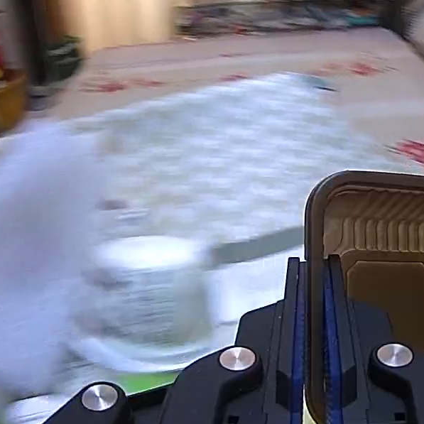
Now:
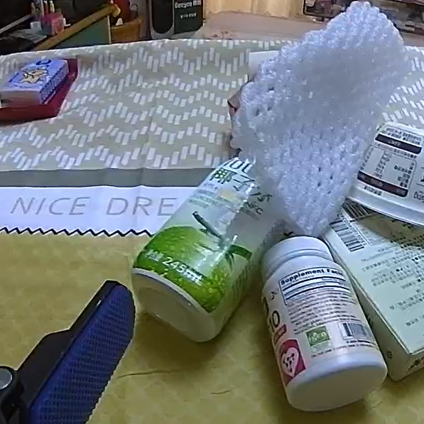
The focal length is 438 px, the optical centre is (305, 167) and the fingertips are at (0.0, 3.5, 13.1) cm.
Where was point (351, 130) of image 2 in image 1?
[56, 271]
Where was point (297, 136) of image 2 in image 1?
out of view
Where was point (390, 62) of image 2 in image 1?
[81, 188]
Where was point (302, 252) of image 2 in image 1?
[26, 417]
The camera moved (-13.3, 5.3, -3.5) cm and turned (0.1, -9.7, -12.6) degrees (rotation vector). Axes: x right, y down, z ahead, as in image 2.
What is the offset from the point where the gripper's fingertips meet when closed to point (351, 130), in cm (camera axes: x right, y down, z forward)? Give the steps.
Same point in image 1: (56, 271)
Lens distortion: too large to triangulate
Depth ≈ 25.9 cm
Right of the camera = (x - centre x) * depth / focal length = (351 - 305) * 25.9 / 438 = 2.7 cm
Down from the camera = (y - centre y) * depth / focal length = (130 - 167) * 25.9 / 438 = -2.2 cm
From the fingertips = (right, down, depth) - fingertips = (2.7, -2.2, 25.9) - (0.0, 3.5, 13.1) = (2.7, -5.7, 12.8) cm
Between the fingers? no
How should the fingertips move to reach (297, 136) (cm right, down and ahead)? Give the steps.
Same point in image 1: out of view, so can't triangulate
Depth ≈ 23.2 cm
Right of the camera = (x - centre x) * depth / focal length = (297 - 305) * 23.2 / 438 = -0.4 cm
Down from the camera = (y - centre y) * depth / focal length = (136 - 167) * 23.2 / 438 = -1.6 cm
From the fingertips = (right, down, depth) - fingertips = (-0.4, -1.6, 23.2) - (0.0, 3.5, 13.1) = (-0.4, -5.1, 10.1) cm
Between the fingers? no
